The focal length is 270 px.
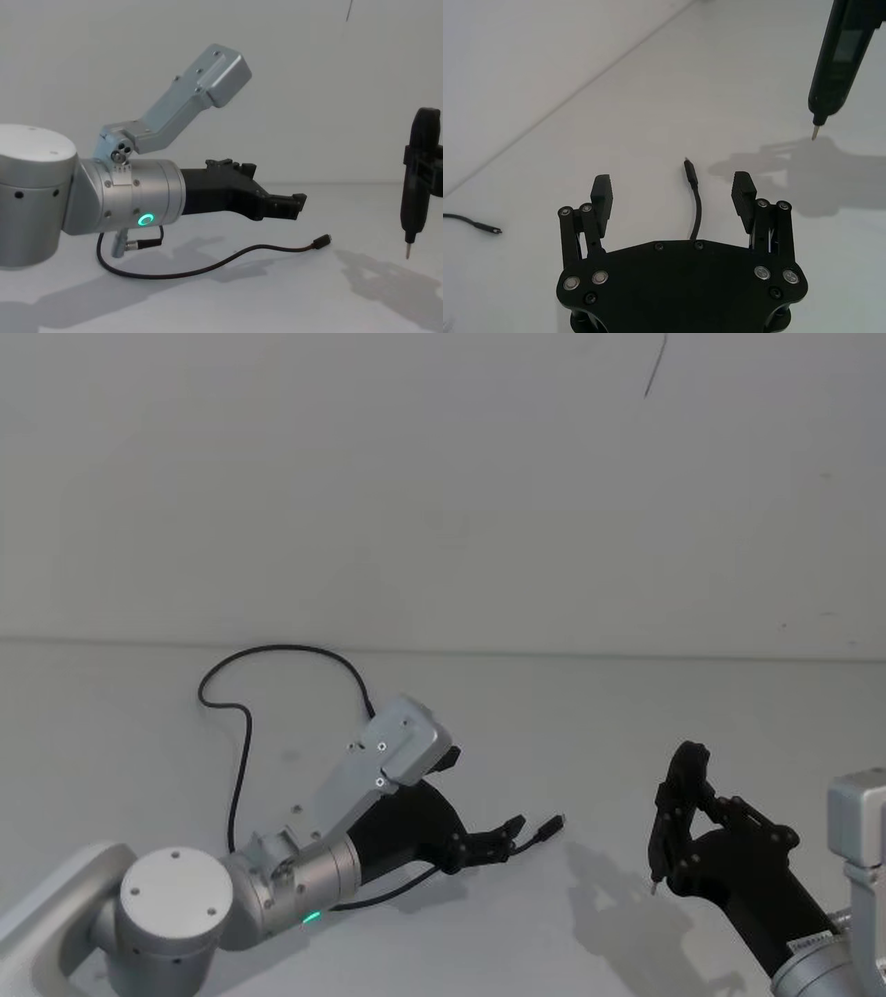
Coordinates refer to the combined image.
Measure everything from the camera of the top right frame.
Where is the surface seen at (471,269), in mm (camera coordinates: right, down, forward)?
(-229, 120, 320)

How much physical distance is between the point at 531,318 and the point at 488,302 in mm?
61

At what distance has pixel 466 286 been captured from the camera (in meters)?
0.30

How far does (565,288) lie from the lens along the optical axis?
105 millimetres

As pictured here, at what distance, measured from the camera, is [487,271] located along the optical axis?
312 millimetres

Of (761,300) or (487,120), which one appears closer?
(761,300)

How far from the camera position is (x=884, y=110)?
0.26 meters

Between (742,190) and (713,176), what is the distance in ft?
0.40

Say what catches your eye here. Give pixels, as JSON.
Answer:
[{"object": "plug", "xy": [688, 170]}]

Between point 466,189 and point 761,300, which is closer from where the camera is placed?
point 761,300

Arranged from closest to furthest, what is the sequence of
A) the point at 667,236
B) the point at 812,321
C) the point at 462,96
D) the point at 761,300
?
the point at 761,300
the point at 812,321
the point at 667,236
the point at 462,96

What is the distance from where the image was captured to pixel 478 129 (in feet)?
1.36

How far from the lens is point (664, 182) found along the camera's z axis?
290mm

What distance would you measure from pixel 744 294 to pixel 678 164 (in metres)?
0.21

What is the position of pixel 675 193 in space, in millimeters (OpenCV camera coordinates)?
(12, 26, 278)

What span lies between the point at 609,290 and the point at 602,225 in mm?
47

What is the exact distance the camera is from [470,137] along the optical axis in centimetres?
40.7

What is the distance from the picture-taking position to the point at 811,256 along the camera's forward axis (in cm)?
20.5
